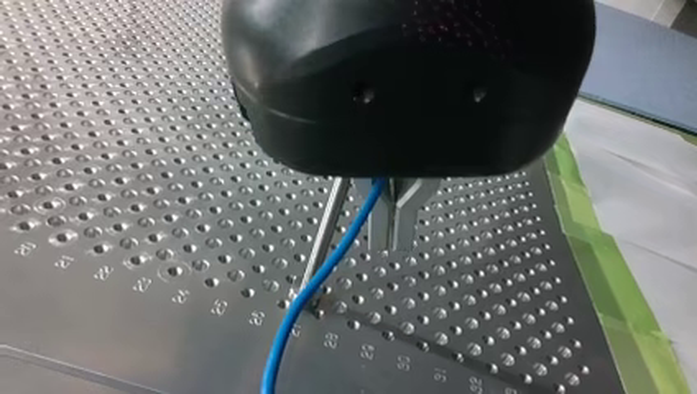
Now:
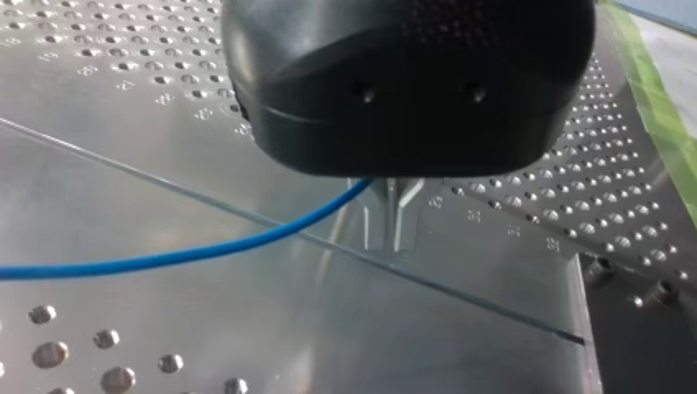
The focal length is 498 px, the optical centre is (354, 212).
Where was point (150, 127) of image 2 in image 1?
[87, 309]
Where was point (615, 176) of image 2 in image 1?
[534, 292]
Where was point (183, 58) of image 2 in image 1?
[120, 216]
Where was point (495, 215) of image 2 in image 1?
[422, 359]
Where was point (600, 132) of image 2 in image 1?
[520, 240]
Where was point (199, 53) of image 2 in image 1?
[137, 206]
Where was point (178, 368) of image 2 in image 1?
out of view
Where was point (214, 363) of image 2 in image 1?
out of view
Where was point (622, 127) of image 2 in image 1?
[540, 231]
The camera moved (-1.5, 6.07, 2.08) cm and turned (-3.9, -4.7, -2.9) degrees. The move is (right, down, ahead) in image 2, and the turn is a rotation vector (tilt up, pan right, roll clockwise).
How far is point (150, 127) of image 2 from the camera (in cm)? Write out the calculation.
Match in image 1: (87, 309)
Lens distortion: small
Corrected for the turn = (87, 309) rotated by (3.9, 4.7, 2.9) degrees = (136, 259)
Disparity in y = 259 - 127 = 132 px
Pixels from centre = 259 - 212 = 47 px
Depth = (focal length * move down - pixels from centre * move ahead) / disparity = (498 * 6.07 - 47 * 2.08) / 132 = (3022.86 - 97.76) / 132 = 2925.1 / 132 = 22.2 cm
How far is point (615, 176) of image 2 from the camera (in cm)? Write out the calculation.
Match in image 1: (534, 292)
Lens distortion: small
Corrected for the turn = (534, 292) rotated by (3.9, 4.7, 2.9) degrees = (576, 270)
Disparity in y = 270 - 176 = 94 px
Pixels from centre = 270 - 212 = 58 px
Depth = (focal length * move down - pixels from centre * move ahead) / disparity = (498 * 6.07 - 58 * 2.08) / 94 = (3022.86 - 120.64) / 94 = 2902.22 / 94 = 30.9 cm
